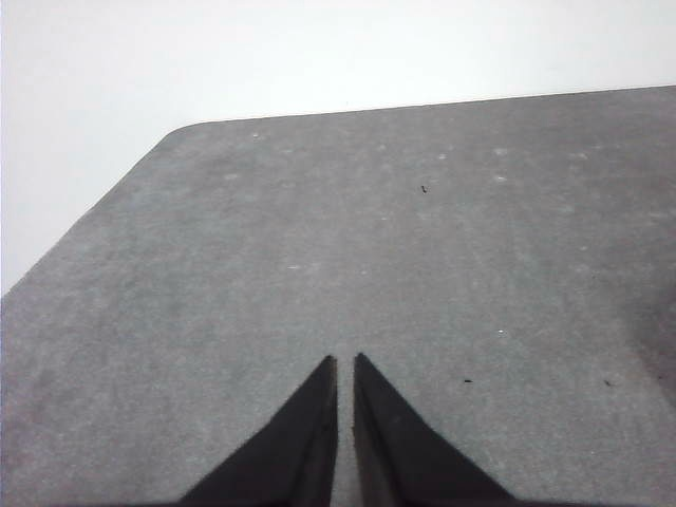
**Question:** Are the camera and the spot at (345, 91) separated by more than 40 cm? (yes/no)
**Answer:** Yes.

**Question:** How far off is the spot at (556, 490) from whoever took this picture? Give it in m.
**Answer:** 0.212

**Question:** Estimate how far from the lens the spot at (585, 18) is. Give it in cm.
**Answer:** 64.4

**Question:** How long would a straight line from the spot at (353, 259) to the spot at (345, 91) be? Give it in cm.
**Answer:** 39.8

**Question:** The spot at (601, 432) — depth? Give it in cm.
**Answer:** 23.4

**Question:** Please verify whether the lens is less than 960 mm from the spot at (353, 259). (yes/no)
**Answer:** Yes.

